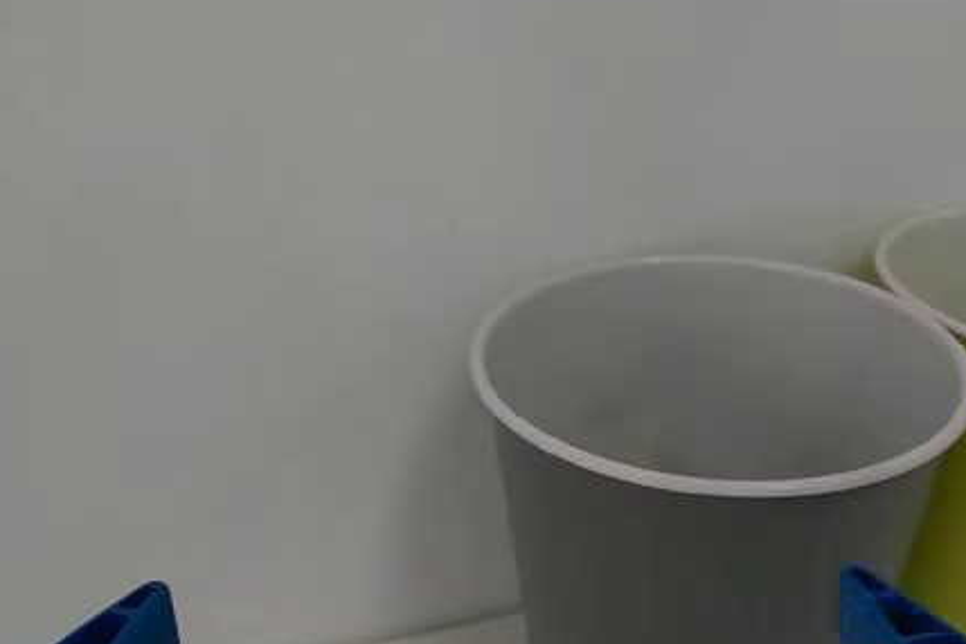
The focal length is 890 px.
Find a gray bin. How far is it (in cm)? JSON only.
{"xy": [685, 496], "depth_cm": 29.8}
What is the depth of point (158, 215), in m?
0.402
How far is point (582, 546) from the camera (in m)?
0.340
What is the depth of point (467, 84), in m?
0.411
